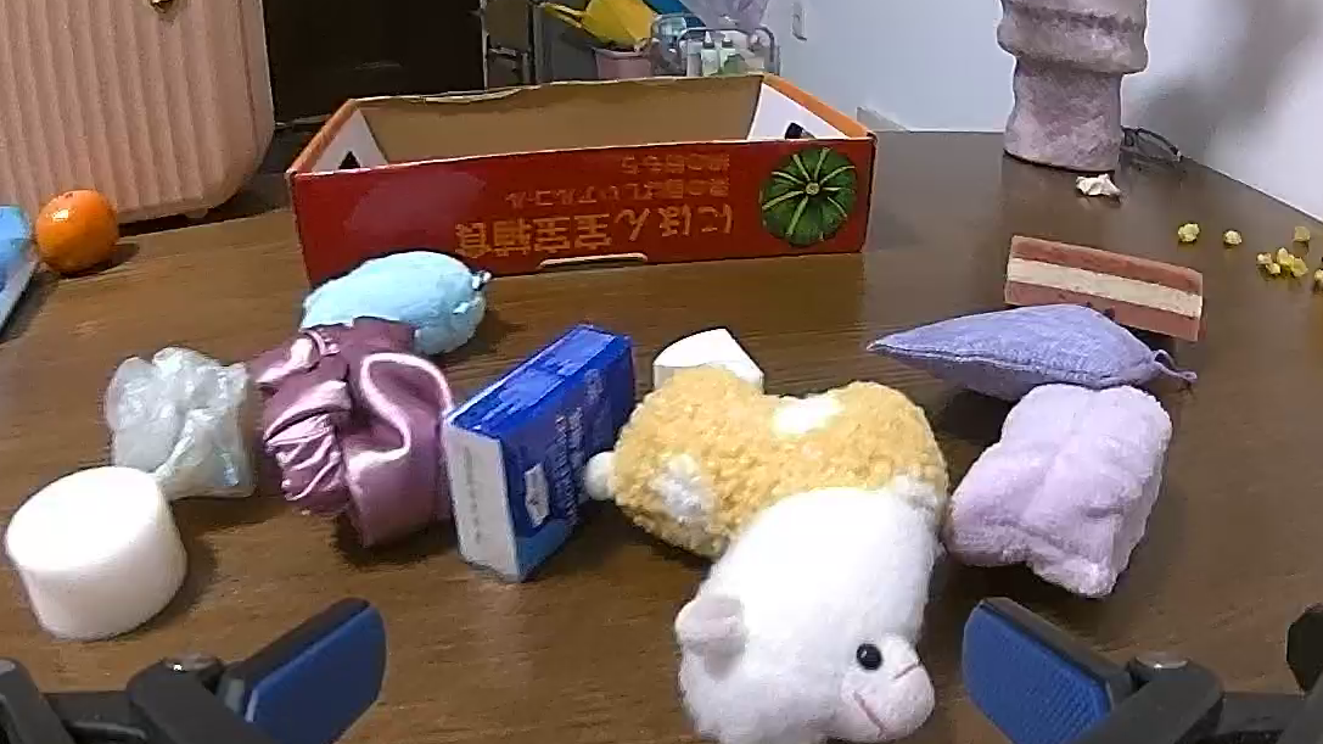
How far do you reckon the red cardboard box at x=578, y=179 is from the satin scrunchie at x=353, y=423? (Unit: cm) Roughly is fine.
23 cm
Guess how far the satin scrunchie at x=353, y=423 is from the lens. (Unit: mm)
The satin scrunchie at x=353, y=423 sits about 288 mm away.
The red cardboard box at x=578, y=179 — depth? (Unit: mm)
The depth is 478 mm.
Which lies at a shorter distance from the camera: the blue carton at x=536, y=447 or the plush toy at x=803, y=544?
The plush toy is closer to the camera.
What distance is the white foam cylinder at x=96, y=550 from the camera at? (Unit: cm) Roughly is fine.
Close to 24 cm.
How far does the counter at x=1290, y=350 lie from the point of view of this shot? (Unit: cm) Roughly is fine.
The counter at x=1290, y=350 sits about 43 cm away.
